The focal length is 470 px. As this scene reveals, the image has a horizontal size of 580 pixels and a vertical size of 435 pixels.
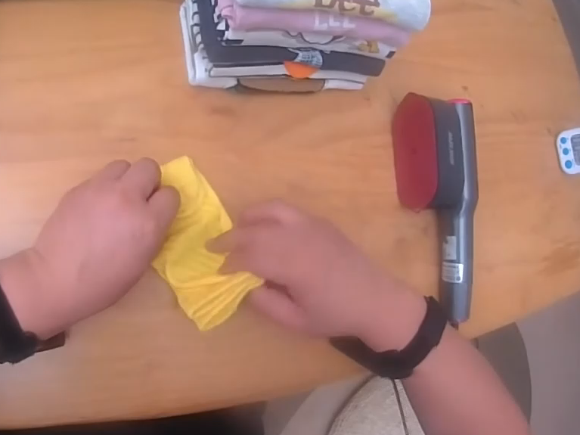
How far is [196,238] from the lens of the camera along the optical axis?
388 millimetres

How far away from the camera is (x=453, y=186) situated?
47.3 cm

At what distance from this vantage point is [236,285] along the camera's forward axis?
1.171 feet

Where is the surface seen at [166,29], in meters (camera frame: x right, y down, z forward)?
(-0.116, -0.182, 0.411)

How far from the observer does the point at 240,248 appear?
36.2cm

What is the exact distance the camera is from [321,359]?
0.439 metres

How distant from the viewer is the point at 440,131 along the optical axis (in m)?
0.454

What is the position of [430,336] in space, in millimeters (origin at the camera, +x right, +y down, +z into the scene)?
(121, 100, 371)

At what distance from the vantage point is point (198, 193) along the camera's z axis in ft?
1.287

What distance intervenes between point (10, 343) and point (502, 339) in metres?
1.818

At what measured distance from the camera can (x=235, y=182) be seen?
1.392 ft

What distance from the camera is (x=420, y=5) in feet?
1.157

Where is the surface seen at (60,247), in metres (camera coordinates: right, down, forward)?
(-0.151, 0.022, 0.282)
